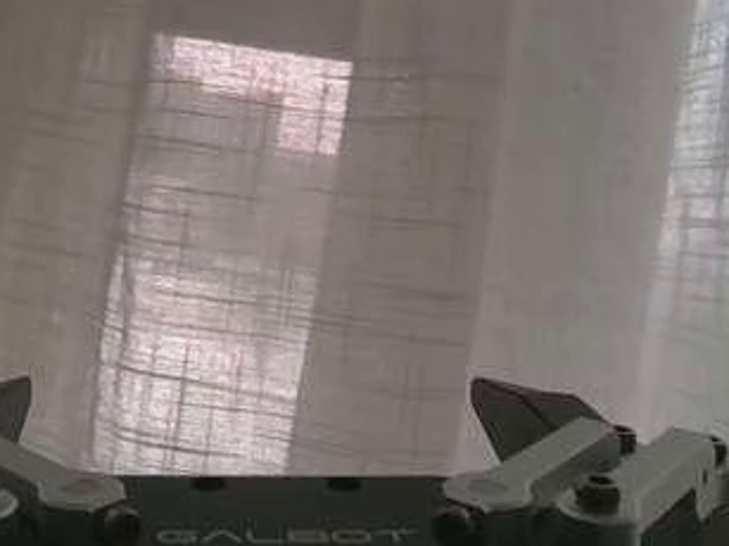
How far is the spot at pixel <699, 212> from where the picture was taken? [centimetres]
41.0 cm
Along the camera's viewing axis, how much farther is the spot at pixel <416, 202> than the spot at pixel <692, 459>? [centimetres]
22.6 cm
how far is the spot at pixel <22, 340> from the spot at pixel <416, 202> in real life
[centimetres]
17.3 cm
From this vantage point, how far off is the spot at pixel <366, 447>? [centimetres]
37.9 cm
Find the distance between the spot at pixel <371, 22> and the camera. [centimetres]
37.9 cm
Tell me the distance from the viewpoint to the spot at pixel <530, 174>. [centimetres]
39.0 cm
